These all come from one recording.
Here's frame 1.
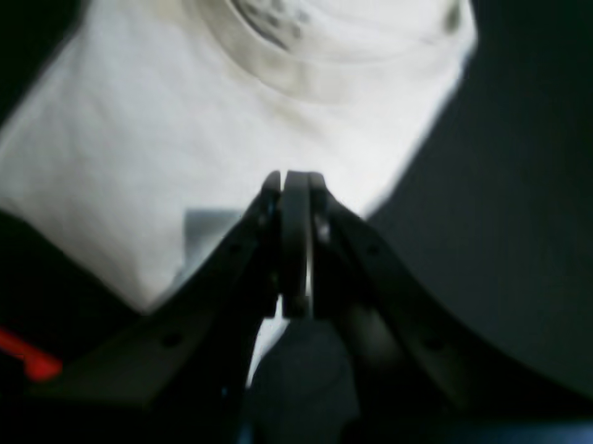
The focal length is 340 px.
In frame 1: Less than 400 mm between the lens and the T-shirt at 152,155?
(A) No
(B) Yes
B
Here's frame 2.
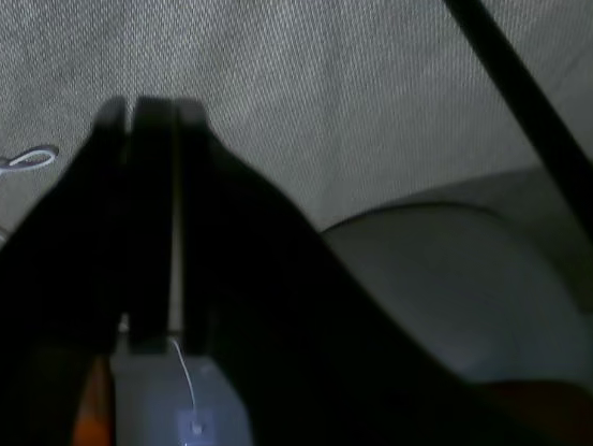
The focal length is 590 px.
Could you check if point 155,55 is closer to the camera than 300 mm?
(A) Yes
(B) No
B
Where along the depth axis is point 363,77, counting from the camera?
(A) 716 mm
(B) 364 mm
A
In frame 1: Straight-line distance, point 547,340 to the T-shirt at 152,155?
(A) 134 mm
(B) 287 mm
B
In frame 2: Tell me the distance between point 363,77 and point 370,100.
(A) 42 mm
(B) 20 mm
A
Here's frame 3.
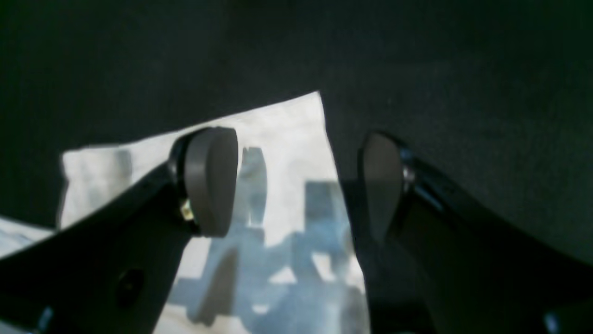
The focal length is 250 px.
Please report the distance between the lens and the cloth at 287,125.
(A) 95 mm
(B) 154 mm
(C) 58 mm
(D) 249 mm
B
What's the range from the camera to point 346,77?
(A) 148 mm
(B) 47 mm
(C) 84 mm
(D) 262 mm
A
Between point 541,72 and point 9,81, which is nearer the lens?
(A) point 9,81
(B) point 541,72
B
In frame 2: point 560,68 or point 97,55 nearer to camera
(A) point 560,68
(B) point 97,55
B
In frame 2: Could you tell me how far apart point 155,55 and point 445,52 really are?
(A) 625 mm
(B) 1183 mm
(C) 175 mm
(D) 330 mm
D
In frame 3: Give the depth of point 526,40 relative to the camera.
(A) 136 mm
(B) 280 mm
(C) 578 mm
A
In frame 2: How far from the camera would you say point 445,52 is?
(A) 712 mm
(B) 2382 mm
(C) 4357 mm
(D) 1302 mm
A
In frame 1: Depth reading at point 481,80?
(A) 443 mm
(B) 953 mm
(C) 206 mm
C
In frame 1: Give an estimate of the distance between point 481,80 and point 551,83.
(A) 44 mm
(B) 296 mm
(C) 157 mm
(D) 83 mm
A
